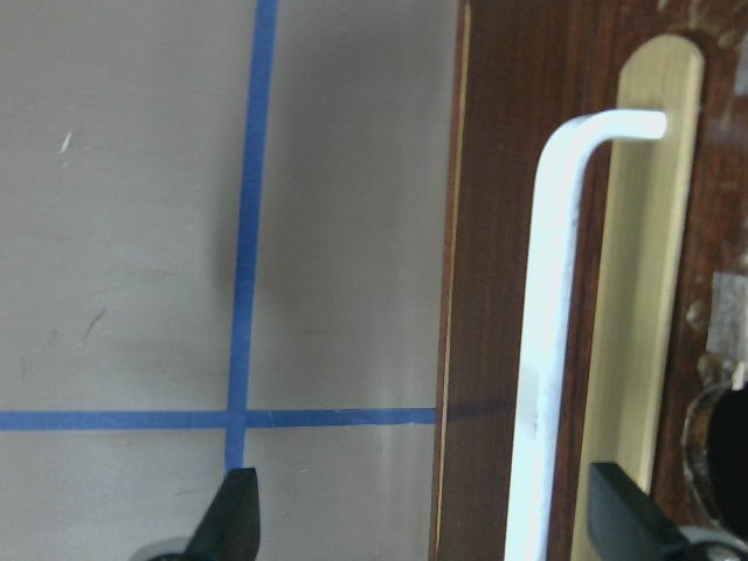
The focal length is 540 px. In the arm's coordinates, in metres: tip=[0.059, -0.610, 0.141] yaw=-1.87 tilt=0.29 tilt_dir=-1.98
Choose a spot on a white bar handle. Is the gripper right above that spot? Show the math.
White bar handle: at (549, 350)
Going straight down, the gripper lands at: (325, 351)
Offset right in the image ≈ 0.036 m
Offset up in the image ≈ 0.038 m
Image right, in the arm's axes = (cos(yaw), sin(yaw)) = (cos(-1.87), sin(-1.87)) = (-0.295, -0.956)
Image up, in the arm's axes = (-sin(yaw), cos(yaw)) = (0.956, -0.295)
Move = offset right × image right + offset up × image up = 0.036 × (-0.295, -0.956) + 0.038 × (0.956, -0.295) = (0.026, -0.046) m
New position = tip + move = (0.059, -0.610) + (0.026, -0.046) = (0.085, -0.656) m
Length of the move = √(0.026² + (-0.046)²) = 0.053 m
Lined up (within 0.02 m)? 0.053 ≥ 0.02, so no
